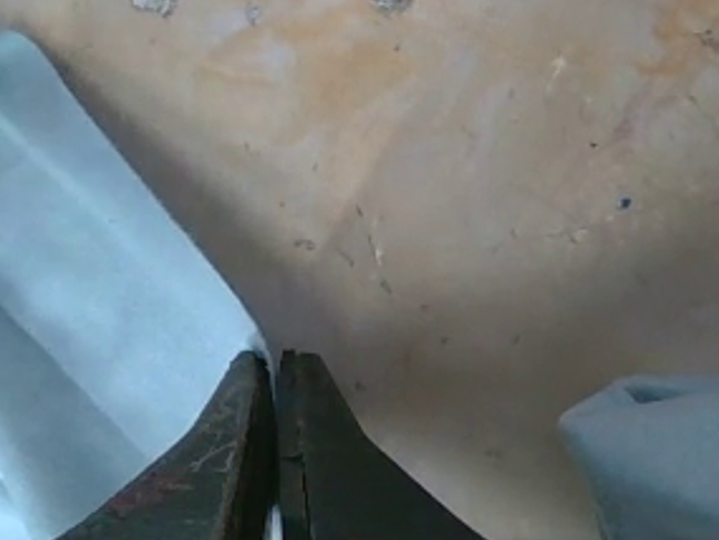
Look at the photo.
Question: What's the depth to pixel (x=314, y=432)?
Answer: 10.8 centimetres

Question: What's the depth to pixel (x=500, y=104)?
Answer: 13.1 centimetres

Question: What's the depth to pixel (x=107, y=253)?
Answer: 16.8 centimetres

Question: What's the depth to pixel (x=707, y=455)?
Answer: 10.4 centimetres

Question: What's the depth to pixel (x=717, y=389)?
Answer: 11.1 centimetres

